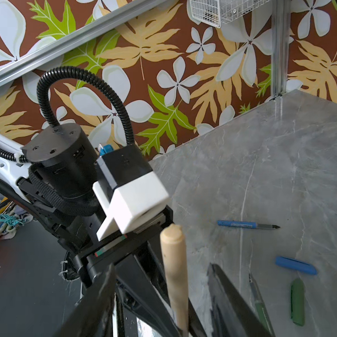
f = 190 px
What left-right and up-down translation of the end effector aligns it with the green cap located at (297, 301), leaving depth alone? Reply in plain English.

Needs 8.5 inches to the right and 8.6 inches down to point at the green cap located at (297, 301).

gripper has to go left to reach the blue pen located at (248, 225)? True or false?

False.

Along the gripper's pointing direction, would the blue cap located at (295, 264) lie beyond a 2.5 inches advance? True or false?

True.

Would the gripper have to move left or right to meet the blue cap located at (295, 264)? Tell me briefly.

right

